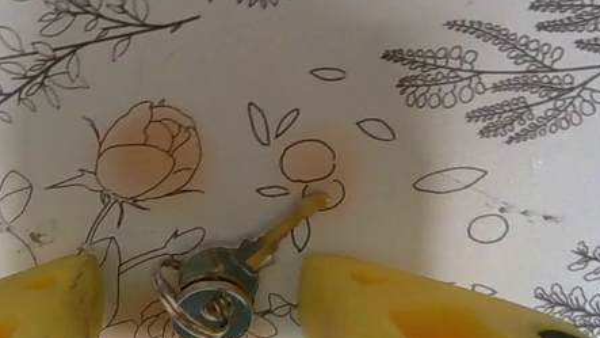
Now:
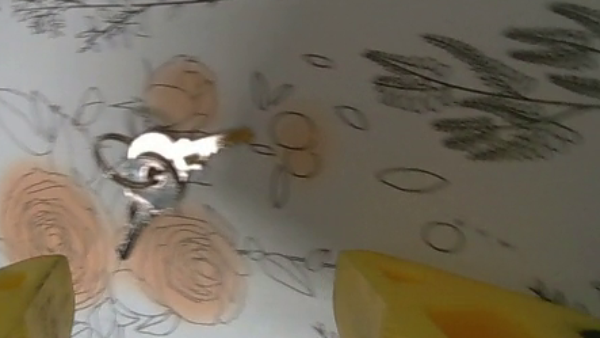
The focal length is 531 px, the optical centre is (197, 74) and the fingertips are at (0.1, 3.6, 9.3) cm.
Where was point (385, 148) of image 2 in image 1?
[417, 154]
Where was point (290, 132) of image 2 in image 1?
[305, 163]
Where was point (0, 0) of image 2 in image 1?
out of view
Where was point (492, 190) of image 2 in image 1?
[531, 169]
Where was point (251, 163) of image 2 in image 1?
[263, 210]
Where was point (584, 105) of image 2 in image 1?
out of view
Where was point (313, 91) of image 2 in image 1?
[327, 110]
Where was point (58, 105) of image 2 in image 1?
out of view
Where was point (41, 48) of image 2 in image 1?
out of view
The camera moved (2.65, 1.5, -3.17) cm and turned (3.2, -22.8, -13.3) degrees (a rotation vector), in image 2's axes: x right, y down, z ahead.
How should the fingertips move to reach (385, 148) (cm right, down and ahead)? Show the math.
Same point in image 1: (417, 154)
Lens distortion: small
Corrected for the turn = (417, 154) rotated by (-3.2, 22.8, 13.3) degrees = (697, 308)
Disparity in x = 697 - 385 = 312 px
Pixels from centre = 697 - 197 = 500 px
Depth = (focal length * move right - pixels from centre * move ahead) / disparity = (531 * 2.65 - 500 * (-3.17)) / 312 = (1407.15 - (-1585)) / 312 = 2992.15 / 312 = 9.6 cm
Right of the camera = (x - centre x) * depth / focal length = (385 - 197) * 9.6 / 531 = 3.4 cm
Down from the camera = (y - centre y) * depth / focal length = (148 - 74) * 9.6 / 531 = 1.3 cm
From the fingertips = (right, down, depth) - fingertips = (3.4, 1.3, 9.6) - (0.1, 3.6, 9.3) = (3.3, -2.3, 0.3) cm
Would the fingertips close on that exact spot? no
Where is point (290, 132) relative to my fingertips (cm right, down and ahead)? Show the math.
Same point in image 1: (305, 163)
Lens distortion: small
Corrected for the turn = (305, 163) rotated by (-3.2, 22.8, 13.3) degrees = (526, 267)
Disparity in x = 526 - 290 = 236 px
Pixels from centre = 526 - 197 = 329 px
Depth = (focal length * move right - pixels from centre * move ahead) / disparity = (531 * 2.65 - 329 * (-3.17)) / 236 = (1407.15 - (-1042.93)) / 236 = 2450.08 / 236 = 10.4 cm
Right of the camera = (x - centre x) * depth / focal length = (290 - 197) * 10.4 / 531 = 1.8 cm
Down from the camera = (y - centre y) * depth / focal length = (132 - 74) * 10.4 / 531 = 1.1 cm
From the fingertips = (right, down, depth) - fingertips = (1.8, 1.1, 10.4) - (0.1, 3.6, 9.3) = (1.7, -2.5, 1.1) cm
Would the fingertips close on that exact spot? no
